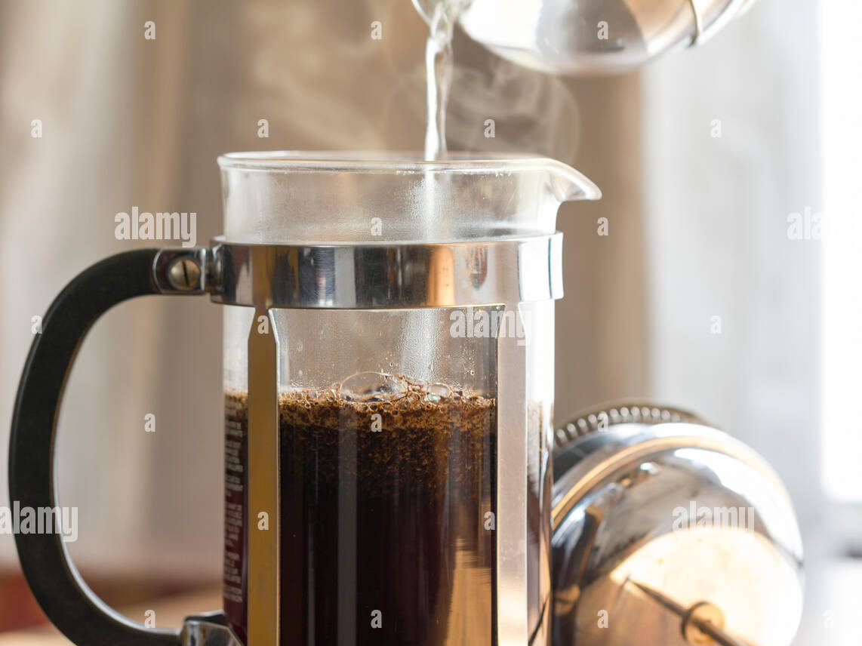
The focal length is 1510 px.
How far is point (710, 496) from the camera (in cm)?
51.1
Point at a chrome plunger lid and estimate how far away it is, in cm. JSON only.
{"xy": [668, 538], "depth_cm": 50.6}
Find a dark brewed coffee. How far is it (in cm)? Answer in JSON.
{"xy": [376, 521], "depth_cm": 43.6}
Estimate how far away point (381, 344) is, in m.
0.436
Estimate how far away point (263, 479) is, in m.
0.442
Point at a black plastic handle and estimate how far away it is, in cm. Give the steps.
Location: (42, 431)
Edge pixels: (63, 631), (98, 263)
Apparent size = sqrt((98 - 63)^2 + (631 - 263)^2) = 370 px
Actual size ≈ 11.2 cm
Distance = focal length * actual size / apparent size = 1510 * 11.2 / 370 = 45.7 cm
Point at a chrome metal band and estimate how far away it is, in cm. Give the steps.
Location: (389, 274)
Edge pixels: (213, 277), (560, 271)
Apparent size = sqrt((560 - 213)^2 + (277 - 271)^2) = 347 px
Actual size ≈ 10.0 cm
Distance = focal length * actual size / apparent size = 1510 * 10.0 / 347 = 43.5 cm
